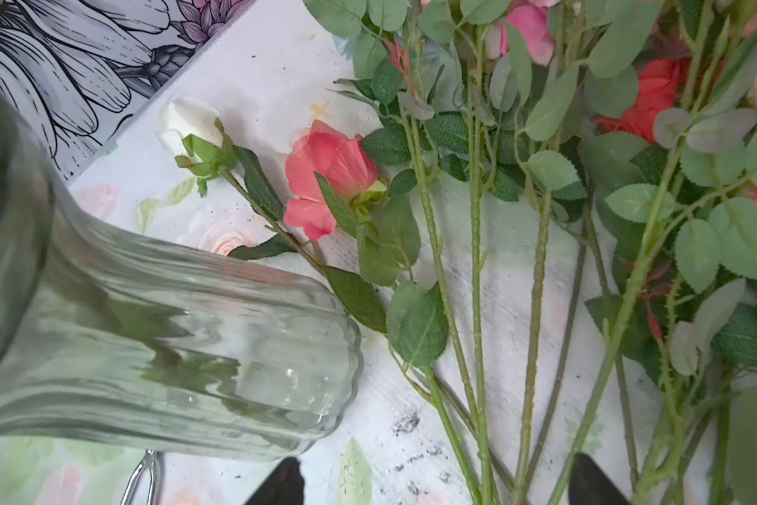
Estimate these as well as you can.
1. What's the left-right separation from the fingertips to the white bud at (191, 127)? No need to be exact.
Left 0.19 meters.
2. Can you tell how far the white bud at (191, 127) is from the camera? No need to be exact.
0.31 meters.
3. Please tell me how far I should go up or down in the gripper's frame to center on the white bud at (191, 127). No need to be exact.
Up 0.02 meters.
